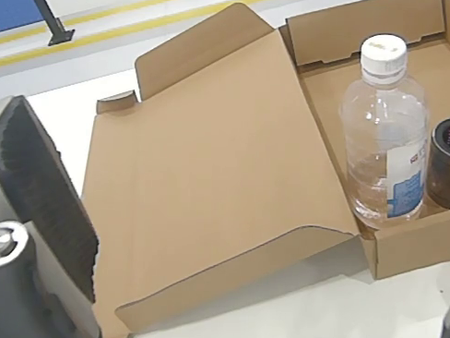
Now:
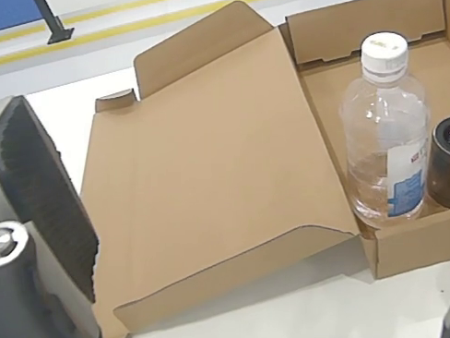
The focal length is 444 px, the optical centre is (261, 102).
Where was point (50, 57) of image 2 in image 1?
[51, 59]
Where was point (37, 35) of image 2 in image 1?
[38, 37]
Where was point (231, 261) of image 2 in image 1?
[232, 262]
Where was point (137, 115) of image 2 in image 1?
[138, 117]
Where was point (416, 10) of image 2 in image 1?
[415, 12]
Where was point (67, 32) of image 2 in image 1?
[68, 34]
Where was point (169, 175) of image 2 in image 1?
[169, 176]
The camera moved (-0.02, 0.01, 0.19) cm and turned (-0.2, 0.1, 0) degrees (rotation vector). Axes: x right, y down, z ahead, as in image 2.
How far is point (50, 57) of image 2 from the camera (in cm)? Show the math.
Match in image 1: (51, 59)
Lens distortion: small
Without the rotation = (51, 59) rotated by (0.2, -0.1, 0) degrees = (50, 57)
Disparity in x = 50 - 50 = 0 px, too small to triangulate
Estimated depth ≈ 232.9 cm
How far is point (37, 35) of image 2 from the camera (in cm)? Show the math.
Match in image 1: (38, 37)
Lens distortion: small
Without the rotation = (38, 37) rotated by (0.2, -0.1, 0) degrees = (37, 35)
Disparity in x = 37 - 37 = 0 px, too small to triangulate
Estimated depth ≈ 253.8 cm
